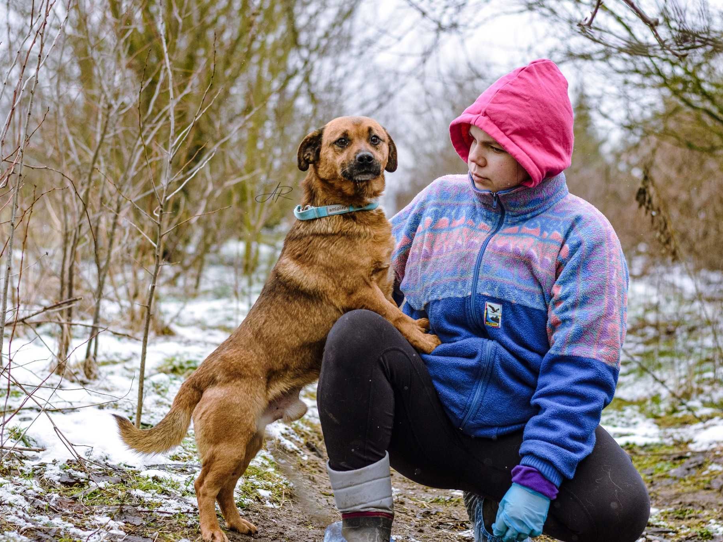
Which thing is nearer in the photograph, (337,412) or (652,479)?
(337,412)

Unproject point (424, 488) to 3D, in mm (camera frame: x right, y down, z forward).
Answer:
(378, 1308, 4042)

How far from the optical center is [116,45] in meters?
4.68

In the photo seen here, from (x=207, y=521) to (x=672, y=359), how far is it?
5.76 m

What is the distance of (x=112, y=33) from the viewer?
4.88 m

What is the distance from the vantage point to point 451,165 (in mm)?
18223

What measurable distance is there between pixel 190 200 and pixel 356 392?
20.9 ft

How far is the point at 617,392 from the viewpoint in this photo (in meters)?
6.71

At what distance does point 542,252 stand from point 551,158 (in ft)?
1.17

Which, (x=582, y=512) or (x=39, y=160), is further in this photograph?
(x=39, y=160)

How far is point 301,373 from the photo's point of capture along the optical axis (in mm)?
2895

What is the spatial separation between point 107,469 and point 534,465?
1902 mm

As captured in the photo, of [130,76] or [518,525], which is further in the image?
[130,76]

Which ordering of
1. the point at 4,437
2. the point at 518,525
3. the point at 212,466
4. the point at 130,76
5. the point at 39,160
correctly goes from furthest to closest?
the point at 39,160
the point at 130,76
the point at 4,437
the point at 212,466
the point at 518,525

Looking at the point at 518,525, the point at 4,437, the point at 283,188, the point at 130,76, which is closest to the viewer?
the point at 518,525

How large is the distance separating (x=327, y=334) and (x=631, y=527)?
138cm

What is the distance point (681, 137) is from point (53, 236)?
287 inches

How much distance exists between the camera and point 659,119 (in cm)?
810

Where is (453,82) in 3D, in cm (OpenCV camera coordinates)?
(106, -218, 779)

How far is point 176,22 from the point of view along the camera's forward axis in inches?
287

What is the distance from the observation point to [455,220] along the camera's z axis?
8.97 feet

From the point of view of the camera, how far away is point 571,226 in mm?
2470

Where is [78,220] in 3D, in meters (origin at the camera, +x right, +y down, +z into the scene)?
(-1.92, -0.34, 4.63)
